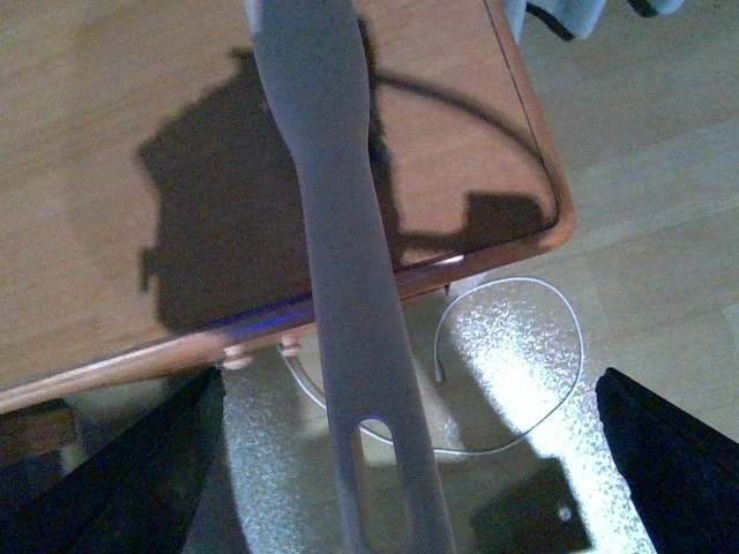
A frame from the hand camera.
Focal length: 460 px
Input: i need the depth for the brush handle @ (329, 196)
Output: The distance from the camera to the brush handle @ (329, 196) is 147 millimetres.
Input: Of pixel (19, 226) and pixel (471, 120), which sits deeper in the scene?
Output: Of pixel (19, 226) and pixel (471, 120), the one farther from the camera is pixel (19, 226).
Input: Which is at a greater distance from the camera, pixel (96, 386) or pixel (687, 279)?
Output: Of pixel (96, 386) and pixel (687, 279), the one with the larger depth is pixel (687, 279).
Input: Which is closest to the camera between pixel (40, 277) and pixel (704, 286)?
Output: Comparing pixel (40, 277) and pixel (704, 286), the smaller distance from the camera belongs to pixel (40, 277).
